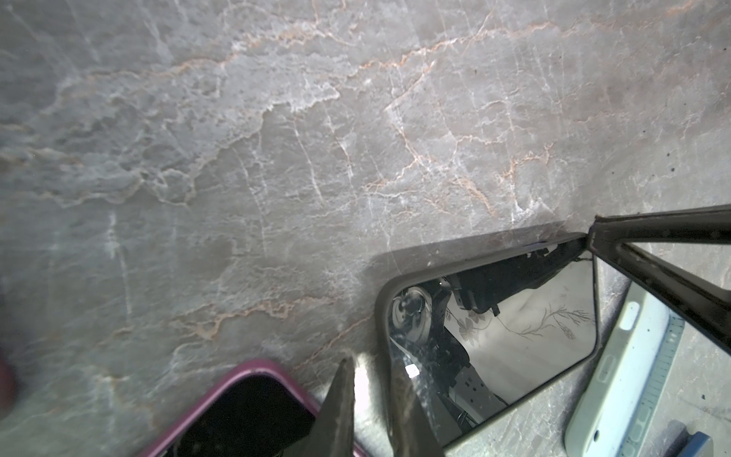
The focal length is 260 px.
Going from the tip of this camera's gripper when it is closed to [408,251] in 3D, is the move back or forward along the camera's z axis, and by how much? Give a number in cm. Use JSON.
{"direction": "forward", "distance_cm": 2.2}

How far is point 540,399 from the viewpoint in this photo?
0.155 meters

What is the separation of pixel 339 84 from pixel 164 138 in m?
0.063

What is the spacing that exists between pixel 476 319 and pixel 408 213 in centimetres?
5.7

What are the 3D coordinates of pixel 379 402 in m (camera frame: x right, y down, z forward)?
(0.002, 0.072, 0.111)

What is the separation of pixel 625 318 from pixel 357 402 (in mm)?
203

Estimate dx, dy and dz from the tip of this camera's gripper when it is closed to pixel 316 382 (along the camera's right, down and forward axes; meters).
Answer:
(-0.022, 0.007, 0.006)

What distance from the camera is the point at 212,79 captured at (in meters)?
0.084

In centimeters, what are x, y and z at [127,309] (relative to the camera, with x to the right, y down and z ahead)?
(-7.5, 2.4, 7.7)

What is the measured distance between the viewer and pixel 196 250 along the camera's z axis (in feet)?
0.274

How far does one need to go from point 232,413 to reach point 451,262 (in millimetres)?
101

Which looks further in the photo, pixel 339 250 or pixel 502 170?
pixel 502 170

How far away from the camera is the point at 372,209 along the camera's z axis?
108mm

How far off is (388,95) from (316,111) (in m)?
0.033

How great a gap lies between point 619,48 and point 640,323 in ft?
0.633

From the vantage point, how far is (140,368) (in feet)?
0.258

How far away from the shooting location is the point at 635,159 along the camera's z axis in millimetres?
193

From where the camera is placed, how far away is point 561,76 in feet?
0.511

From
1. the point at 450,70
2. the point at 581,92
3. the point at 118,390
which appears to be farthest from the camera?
the point at 581,92

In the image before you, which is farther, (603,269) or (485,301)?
(603,269)

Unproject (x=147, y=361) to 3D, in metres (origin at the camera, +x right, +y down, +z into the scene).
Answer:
(-0.070, 0.040, 0.079)

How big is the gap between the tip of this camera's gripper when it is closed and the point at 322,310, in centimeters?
2.8

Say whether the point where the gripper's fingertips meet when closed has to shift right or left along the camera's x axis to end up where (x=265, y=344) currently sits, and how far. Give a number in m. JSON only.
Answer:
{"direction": "left", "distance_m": 0.039}

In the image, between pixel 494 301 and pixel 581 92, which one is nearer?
pixel 494 301

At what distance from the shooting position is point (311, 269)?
0.099 meters

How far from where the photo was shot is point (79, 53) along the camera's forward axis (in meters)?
0.072

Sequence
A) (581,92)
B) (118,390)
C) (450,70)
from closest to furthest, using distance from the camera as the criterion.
(118,390) < (450,70) < (581,92)
